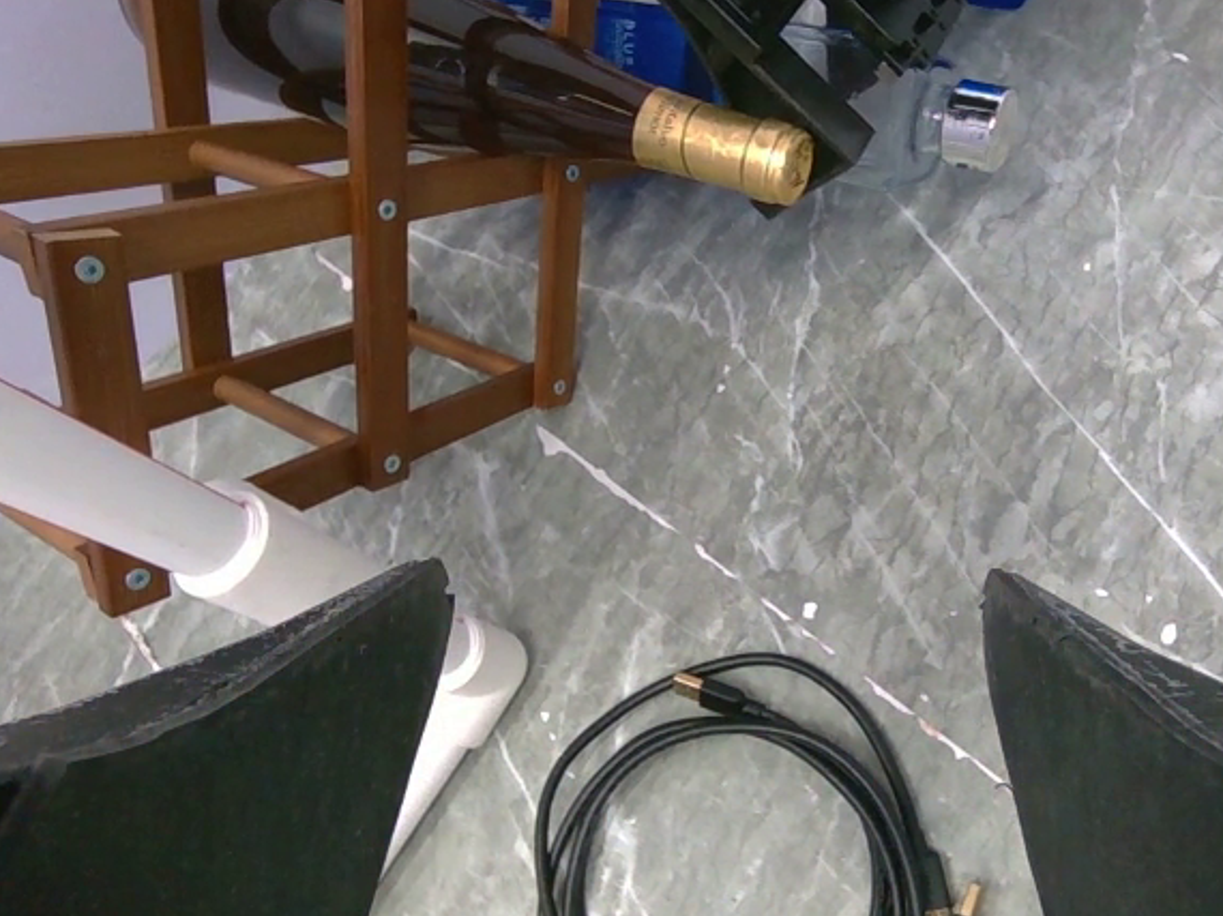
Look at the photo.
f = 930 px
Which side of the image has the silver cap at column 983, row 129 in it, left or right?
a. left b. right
b
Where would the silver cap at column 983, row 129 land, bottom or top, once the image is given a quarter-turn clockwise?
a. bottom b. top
a
